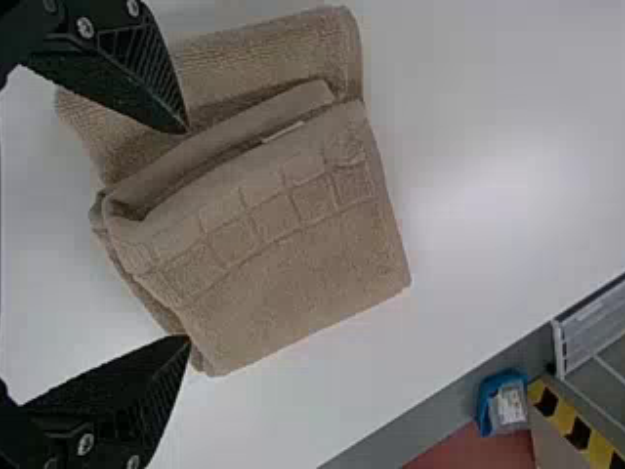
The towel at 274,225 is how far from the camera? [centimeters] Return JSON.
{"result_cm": 28.4}

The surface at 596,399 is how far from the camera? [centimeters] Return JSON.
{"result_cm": 181.5}

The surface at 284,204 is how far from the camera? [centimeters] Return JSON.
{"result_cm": 28.0}

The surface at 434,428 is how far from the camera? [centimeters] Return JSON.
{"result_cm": 191.0}

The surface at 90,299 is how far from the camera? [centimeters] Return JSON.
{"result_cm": 30.7}

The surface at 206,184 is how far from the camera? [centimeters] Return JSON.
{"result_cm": 24.9}

